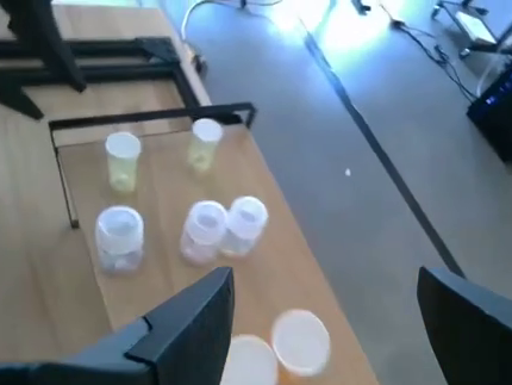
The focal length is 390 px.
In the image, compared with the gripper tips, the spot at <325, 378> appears lower.
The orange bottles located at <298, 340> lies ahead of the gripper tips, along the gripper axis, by 0.13 metres.
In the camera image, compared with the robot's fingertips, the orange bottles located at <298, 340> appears lower.
